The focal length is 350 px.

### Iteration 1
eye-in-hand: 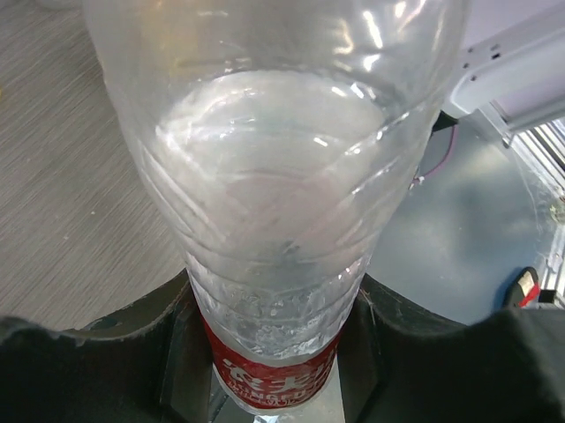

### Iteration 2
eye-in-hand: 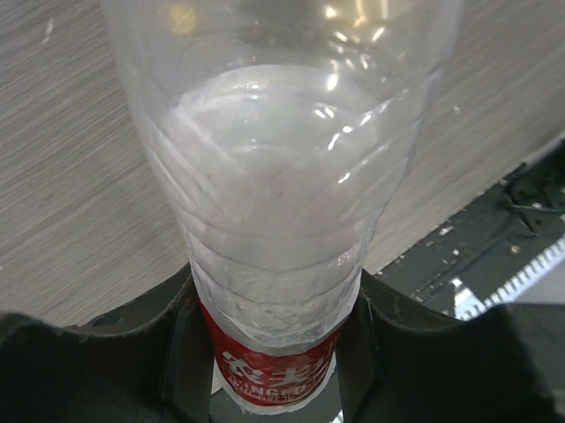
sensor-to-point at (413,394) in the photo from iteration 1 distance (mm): 60
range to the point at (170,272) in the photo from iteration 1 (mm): 378
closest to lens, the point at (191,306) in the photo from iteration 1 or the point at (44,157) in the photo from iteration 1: point at (191,306) in the photo from iteration 1
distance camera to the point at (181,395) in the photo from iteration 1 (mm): 85
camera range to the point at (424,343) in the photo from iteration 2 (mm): 51
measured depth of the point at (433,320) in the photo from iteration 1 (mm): 71
